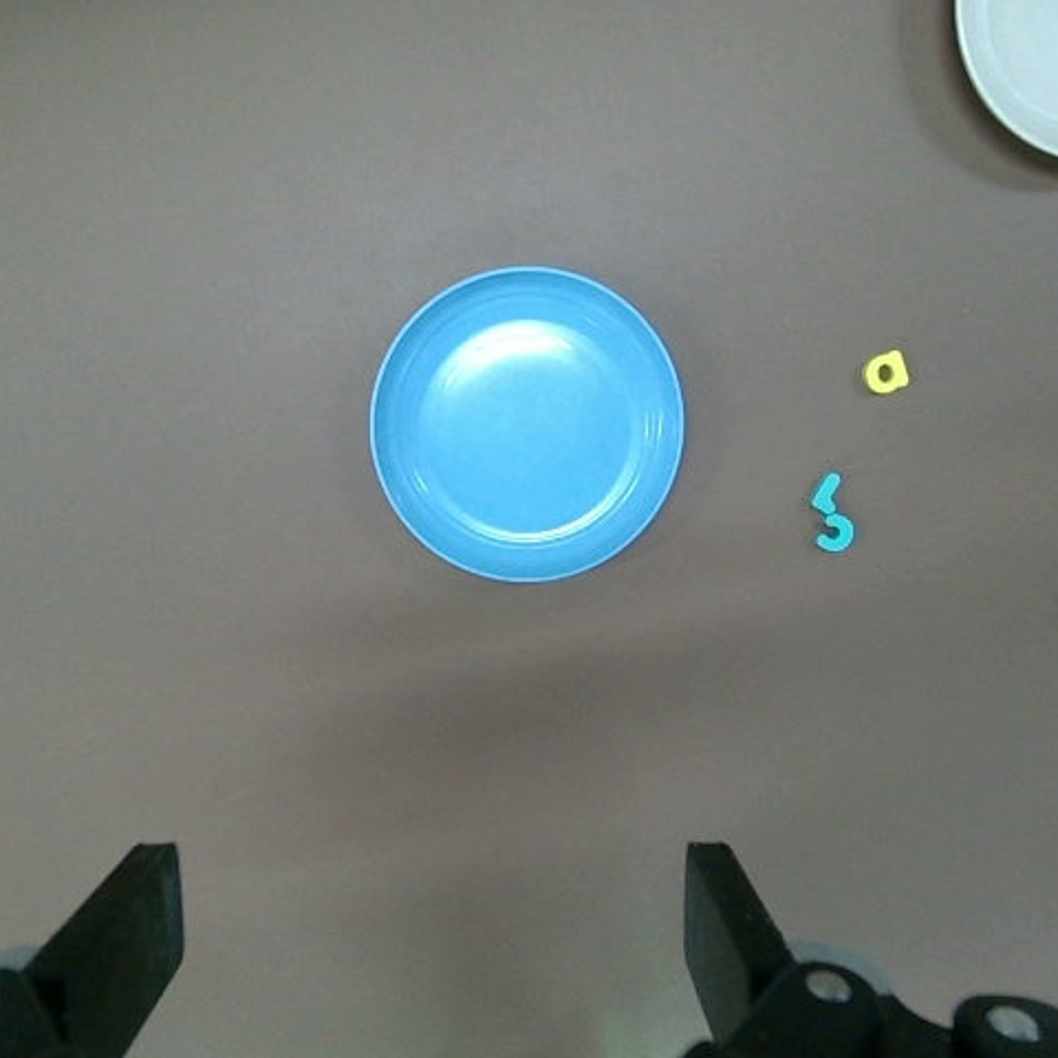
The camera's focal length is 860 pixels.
Depth reading at the blue plate at <530, 402> in centimetres?

55.1 cm

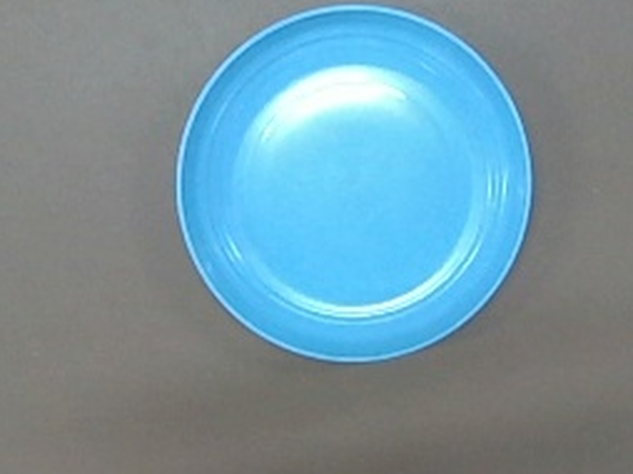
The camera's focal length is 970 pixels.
Depth reading at the blue plate at <357, 158> in centimetres?

55.1 cm

